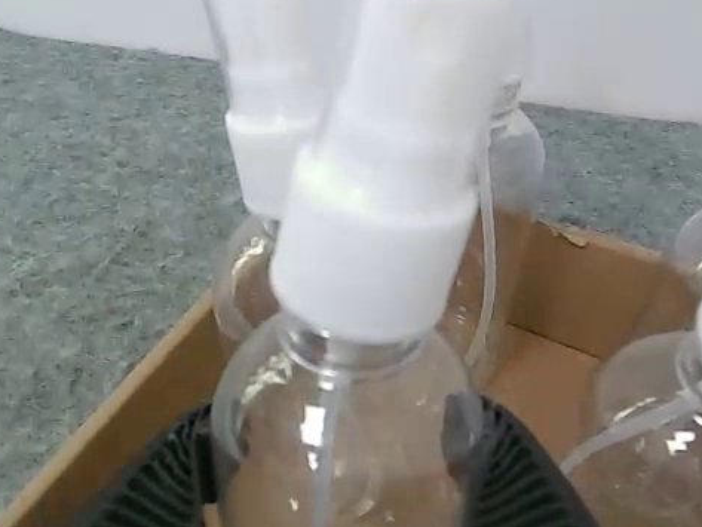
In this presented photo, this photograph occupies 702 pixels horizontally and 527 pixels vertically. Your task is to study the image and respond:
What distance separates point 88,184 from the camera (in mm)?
311

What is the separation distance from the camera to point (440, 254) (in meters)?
0.079

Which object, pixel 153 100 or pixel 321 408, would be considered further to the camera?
pixel 153 100

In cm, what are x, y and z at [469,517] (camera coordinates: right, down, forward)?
(1.7, 3.6, 9.5)

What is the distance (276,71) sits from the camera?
111 millimetres

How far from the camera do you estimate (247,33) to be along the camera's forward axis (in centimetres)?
10.9

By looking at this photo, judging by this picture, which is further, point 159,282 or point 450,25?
point 159,282

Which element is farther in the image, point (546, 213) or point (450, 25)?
point (546, 213)

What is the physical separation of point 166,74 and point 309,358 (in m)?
0.330

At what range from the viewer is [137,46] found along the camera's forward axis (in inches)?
16.07

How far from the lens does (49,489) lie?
14.9 centimetres

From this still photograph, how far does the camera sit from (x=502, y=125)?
165mm

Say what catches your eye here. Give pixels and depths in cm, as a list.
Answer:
- box (107,431): 16.2 cm

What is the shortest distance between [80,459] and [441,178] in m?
0.122

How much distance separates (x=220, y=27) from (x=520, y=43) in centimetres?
27.8

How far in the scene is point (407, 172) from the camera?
0.073 meters

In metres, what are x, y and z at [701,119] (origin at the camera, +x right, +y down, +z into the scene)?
(0.189, -0.078, 0.359)

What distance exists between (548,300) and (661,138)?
170 mm
